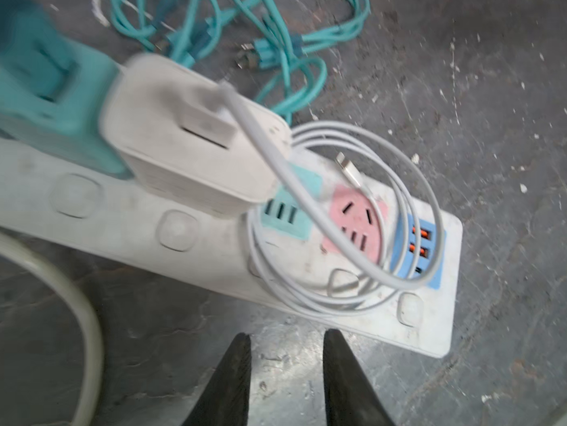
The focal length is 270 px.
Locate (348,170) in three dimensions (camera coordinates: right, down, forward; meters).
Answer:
(0.034, -0.021, 0.141)

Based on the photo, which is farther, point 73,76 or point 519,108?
point 519,108

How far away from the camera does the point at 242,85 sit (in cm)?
17.0

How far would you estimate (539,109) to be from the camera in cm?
24.9

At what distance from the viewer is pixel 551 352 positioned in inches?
8.41

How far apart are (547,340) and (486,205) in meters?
0.108

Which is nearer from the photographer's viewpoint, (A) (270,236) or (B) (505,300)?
(A) (270,236)

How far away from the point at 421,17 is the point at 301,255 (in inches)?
8.85

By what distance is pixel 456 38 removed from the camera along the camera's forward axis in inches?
9.02

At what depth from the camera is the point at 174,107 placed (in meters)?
0.067

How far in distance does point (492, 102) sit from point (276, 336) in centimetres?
25.8

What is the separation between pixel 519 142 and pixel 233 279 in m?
0.273

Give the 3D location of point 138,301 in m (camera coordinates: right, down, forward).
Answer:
(-0.073, 0.041, 0.141)

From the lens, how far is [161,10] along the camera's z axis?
5.99 inches

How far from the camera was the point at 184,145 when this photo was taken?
0.068m

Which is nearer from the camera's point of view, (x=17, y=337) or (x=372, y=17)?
(x=17, y=337)

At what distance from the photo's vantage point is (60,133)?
7.4 centimetres
